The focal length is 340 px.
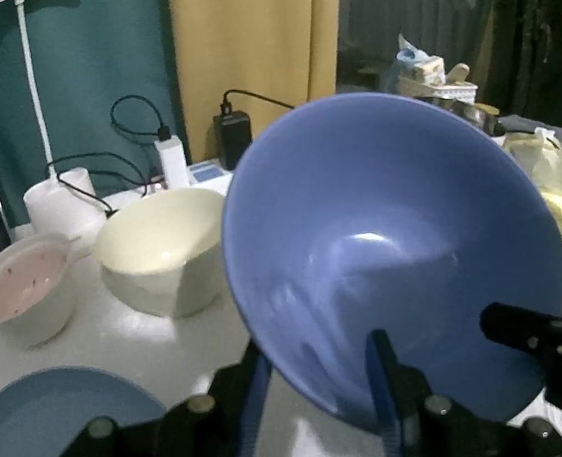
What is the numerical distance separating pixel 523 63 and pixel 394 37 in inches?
16.05

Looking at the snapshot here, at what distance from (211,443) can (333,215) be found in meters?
0.146

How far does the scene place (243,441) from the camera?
0.235ft

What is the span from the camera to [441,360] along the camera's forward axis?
151 millimetres

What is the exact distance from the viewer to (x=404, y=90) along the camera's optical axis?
1.538ft

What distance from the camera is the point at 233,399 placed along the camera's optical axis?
0.082 meters

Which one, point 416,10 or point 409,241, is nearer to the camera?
point 409,241

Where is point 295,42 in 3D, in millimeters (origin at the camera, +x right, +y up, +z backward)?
(13, 241, -397)

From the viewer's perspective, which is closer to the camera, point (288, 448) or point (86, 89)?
point (288, 448)

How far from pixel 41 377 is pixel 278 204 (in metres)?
0.186

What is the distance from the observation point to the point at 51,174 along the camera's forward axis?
1.123ft

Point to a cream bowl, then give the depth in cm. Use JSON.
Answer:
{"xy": [163, 246], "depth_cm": 30.9}

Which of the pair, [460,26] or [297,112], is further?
[460,26]

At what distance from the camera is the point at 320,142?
16.8cm

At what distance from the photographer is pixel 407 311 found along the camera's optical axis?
17.9cm

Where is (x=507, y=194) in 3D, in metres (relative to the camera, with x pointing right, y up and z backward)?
(0.125, 0.022, -0.160)

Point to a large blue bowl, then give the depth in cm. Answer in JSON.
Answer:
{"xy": [392, 252], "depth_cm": 19.7}

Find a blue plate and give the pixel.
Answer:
[40,431]

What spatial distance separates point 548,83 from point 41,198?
123.1cm

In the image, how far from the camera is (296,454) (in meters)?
0.164

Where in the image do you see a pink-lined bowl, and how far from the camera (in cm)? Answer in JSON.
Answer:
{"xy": [23, 285], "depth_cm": 27.1}
